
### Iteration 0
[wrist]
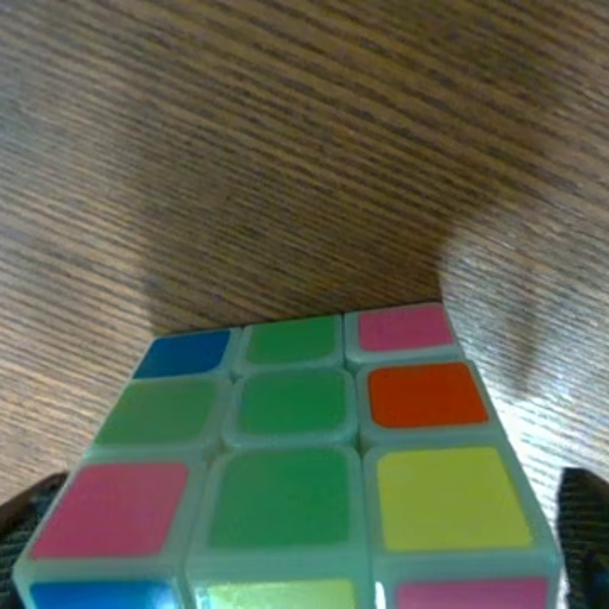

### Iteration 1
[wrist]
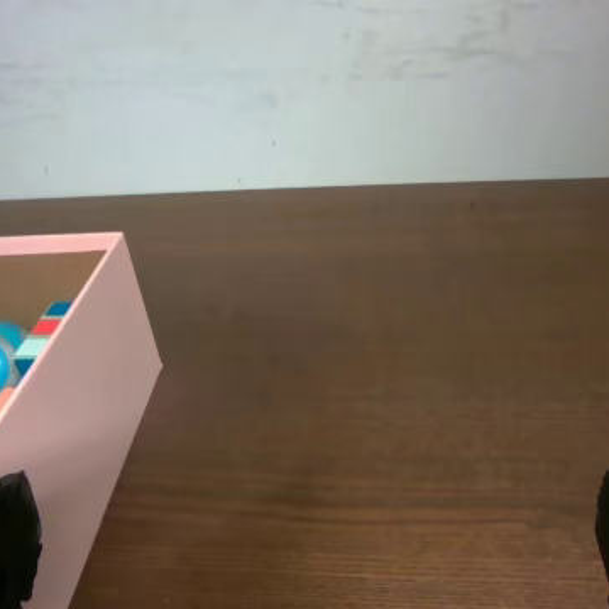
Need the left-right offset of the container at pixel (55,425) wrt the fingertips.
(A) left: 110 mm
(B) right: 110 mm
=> A
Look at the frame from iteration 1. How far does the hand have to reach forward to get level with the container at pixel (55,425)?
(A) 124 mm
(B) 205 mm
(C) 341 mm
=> A
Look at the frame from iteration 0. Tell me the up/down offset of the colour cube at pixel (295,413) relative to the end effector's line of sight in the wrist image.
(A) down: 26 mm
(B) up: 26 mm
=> B
